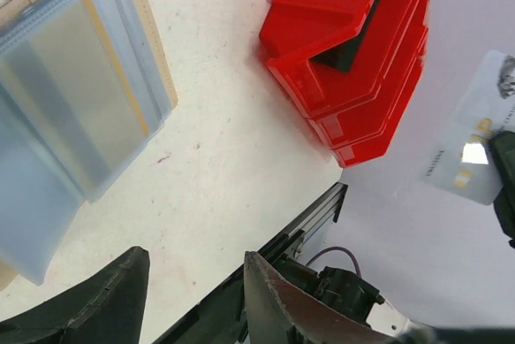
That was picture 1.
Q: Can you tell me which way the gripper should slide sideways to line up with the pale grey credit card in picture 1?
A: right
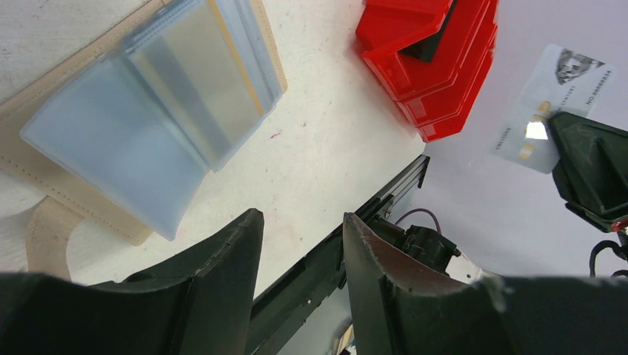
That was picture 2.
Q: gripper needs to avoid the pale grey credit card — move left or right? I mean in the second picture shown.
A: left
